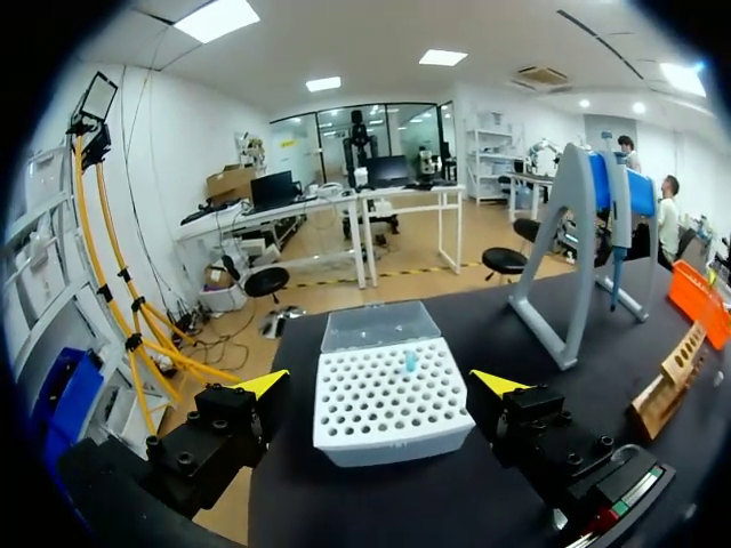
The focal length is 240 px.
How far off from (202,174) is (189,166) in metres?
0.28

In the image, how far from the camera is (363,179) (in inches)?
67.04

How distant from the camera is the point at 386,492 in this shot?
0.527 ft

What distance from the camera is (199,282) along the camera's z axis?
1.94 meters

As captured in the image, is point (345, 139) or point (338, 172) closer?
point (345, 139)

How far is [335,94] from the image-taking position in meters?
4.05

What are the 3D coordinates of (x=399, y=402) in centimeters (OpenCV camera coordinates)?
(1.8, 9.8, 18.6)

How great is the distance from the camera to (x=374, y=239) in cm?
291.3

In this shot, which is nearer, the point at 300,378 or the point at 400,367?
the point at 400,367

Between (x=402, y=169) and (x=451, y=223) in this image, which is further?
(x=451, y=223)

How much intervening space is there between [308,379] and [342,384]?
10.8 centimetres

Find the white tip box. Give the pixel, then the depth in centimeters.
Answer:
(390, 402), 18.3 centimeters

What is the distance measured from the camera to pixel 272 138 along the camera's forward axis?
450.0cm

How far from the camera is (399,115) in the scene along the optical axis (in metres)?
4.66

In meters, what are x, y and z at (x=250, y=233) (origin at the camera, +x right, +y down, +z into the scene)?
(-1.571, -0.649, 2.667)

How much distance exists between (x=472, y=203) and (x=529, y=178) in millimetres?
1694

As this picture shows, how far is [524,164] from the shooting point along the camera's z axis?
3832mm

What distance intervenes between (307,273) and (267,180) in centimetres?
98.6
